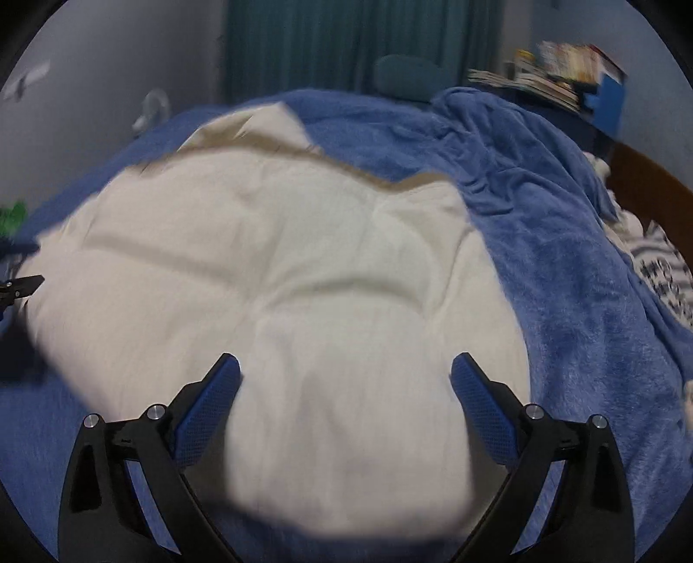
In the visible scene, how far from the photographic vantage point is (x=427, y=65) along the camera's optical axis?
3.261 feet

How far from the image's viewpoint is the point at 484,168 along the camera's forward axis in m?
0.520

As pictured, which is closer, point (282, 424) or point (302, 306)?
point (282, 424)

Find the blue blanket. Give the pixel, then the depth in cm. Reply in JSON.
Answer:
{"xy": [563, 260], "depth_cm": 26.9}

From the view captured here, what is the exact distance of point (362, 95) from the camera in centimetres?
73.2

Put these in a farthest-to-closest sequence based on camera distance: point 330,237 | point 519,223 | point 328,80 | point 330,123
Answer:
point 328,80
point 330,123
point 519,223
point 330,237

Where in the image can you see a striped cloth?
(663, 269)

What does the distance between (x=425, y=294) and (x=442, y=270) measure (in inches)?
1.13

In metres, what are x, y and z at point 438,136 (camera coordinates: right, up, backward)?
(0.253, 0.409, -0.630)

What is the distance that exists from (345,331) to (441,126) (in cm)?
74.0

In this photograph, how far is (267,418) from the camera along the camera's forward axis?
0.102m

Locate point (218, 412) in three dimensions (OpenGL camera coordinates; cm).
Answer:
(-5.1, -5.0, -8.7)

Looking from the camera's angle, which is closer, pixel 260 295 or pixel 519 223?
pixel 260 295

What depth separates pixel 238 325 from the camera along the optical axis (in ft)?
0.462

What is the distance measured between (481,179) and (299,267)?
0.528 metres

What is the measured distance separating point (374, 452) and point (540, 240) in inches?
14.78

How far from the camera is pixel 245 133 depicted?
0.882 feet

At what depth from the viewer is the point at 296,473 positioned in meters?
0.087

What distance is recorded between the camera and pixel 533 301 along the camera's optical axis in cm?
25.1
